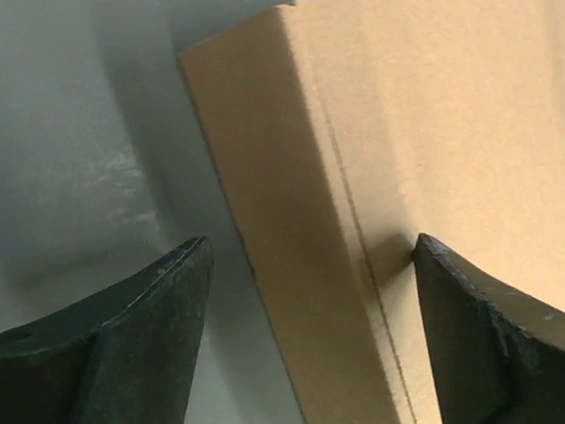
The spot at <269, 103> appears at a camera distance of 13.5 cm.
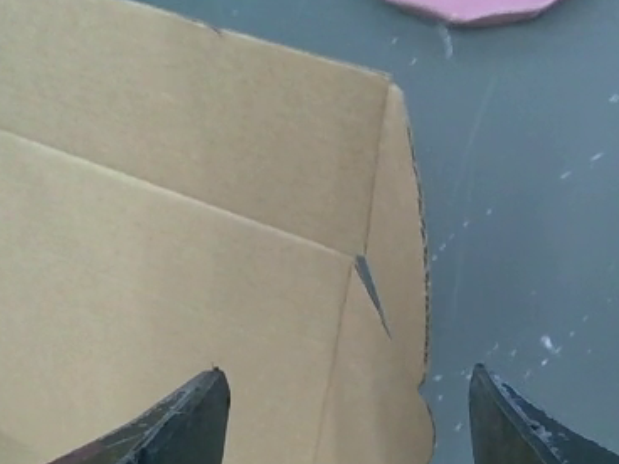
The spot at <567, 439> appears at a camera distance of 9.8 cm.
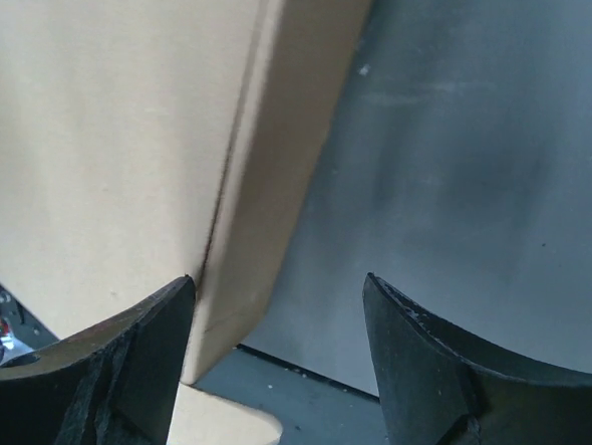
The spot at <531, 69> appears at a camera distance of 12.6 cm.
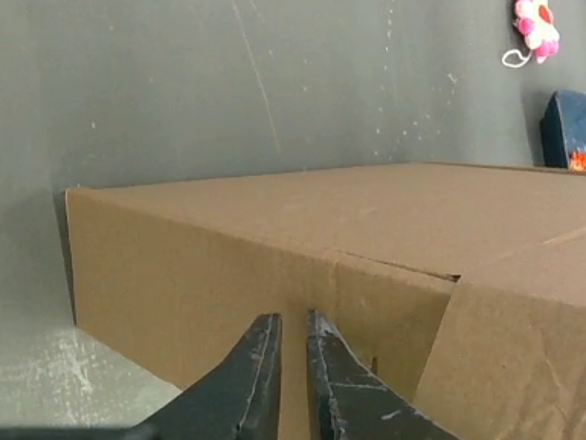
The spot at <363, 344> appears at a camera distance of 14.2 cm.
